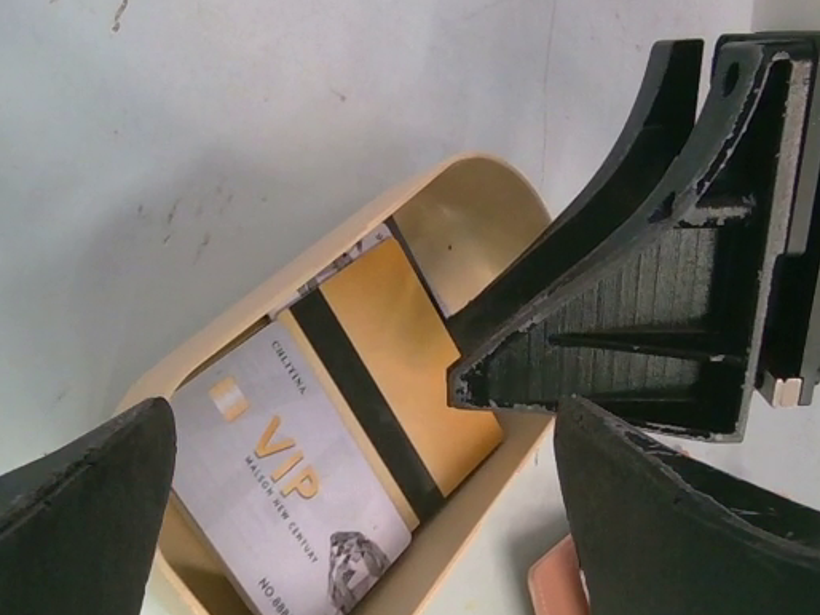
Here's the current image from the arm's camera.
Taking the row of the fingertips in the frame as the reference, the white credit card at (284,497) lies below it.
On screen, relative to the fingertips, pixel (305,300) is higher.
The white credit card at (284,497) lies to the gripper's left.
